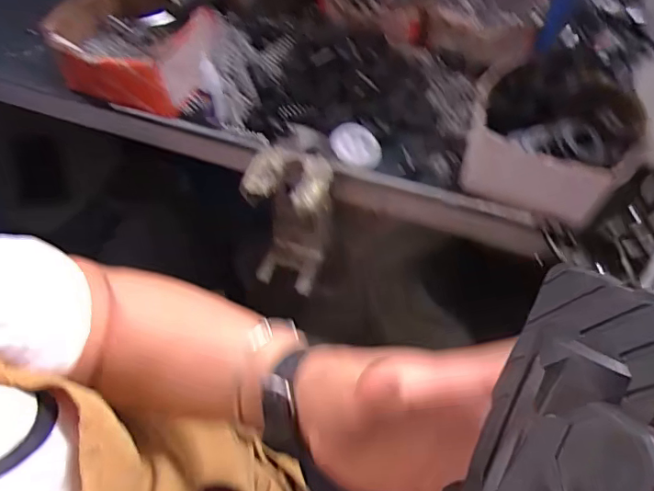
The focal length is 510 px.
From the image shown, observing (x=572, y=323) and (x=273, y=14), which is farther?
(x=273, y=14)

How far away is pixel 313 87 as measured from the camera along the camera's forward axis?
1.976 feet

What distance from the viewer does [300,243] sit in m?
0.628

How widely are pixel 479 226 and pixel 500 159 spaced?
86 mm

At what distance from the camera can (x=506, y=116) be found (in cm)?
50.4

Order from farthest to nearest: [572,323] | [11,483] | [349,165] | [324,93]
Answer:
1. [324,93]
2. [349,165]
3. [11,483]
4. [572,323]

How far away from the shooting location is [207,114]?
1.939 ft

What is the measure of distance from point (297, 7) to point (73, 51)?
0.275 meters

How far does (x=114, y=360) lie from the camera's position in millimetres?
337

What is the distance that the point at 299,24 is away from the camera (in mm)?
670

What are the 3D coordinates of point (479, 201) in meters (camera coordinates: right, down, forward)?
(0.152, -0.043, 0.508)

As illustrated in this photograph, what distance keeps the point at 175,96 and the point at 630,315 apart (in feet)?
1.870

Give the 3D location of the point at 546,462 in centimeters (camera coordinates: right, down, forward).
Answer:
(6.6, 6.5, 15.3)

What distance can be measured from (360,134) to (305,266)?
17.2cm

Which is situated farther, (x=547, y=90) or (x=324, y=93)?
(x=324, y=93)

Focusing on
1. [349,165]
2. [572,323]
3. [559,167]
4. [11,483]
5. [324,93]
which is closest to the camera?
[572,323]

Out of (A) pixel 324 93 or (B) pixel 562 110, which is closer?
(B) pixel 562 110

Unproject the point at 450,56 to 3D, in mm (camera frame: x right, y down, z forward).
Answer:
(151, -230, 621)

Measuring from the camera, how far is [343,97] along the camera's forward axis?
60.6cm

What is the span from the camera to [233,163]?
23.86 inches

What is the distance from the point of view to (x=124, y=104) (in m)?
0.588

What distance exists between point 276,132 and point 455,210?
0.701ft

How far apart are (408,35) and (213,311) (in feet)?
1.453
